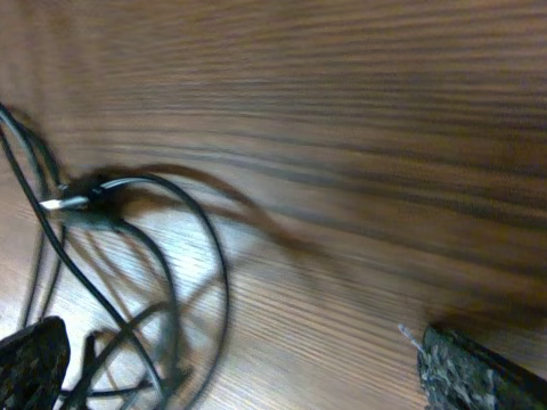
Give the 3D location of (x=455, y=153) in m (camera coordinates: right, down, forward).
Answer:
(0.040, -0.012, 0.085)

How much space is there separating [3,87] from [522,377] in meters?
0.232

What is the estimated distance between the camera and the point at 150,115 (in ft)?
0.428

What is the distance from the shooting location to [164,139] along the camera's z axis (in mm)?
130

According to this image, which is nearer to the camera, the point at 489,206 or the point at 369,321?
the point at 489,206

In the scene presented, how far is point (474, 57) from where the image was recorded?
0.079 metres

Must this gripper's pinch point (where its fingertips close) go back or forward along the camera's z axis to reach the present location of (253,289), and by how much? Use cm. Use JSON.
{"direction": "forward", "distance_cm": 3.2}

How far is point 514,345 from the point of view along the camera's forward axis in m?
0.089

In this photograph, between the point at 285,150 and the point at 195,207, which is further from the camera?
the point at 195,207

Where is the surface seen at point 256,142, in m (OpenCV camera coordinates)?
(-0.005, -0.019, 0.111)

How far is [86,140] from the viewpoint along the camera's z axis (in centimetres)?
15.5

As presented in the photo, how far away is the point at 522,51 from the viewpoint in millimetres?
75

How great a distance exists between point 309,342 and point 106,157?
10.8 cm

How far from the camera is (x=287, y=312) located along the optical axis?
122 millimetres

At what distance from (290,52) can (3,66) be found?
16.1 centimetres

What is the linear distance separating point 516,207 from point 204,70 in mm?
91

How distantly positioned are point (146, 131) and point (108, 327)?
11.0 cm

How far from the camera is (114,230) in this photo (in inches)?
6.26

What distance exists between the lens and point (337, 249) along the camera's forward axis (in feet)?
0.349

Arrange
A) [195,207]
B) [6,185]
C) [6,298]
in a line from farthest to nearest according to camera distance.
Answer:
[6,298]
[6,185]
[195,207]

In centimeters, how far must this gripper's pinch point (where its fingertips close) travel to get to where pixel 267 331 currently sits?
3.5

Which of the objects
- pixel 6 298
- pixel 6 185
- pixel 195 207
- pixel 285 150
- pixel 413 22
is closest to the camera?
pixel 413 22

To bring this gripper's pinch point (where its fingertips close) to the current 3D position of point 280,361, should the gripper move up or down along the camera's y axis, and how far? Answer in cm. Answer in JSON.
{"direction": "down", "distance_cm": 2.0}

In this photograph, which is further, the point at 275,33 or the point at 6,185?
the point at 6,185

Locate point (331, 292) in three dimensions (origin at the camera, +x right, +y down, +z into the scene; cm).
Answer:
(1.7, 2.6, 11.1)

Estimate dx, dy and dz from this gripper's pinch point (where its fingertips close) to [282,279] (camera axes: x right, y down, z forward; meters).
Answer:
(0.009, -0.011, 0.025)

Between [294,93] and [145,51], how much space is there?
6.0 centimetres
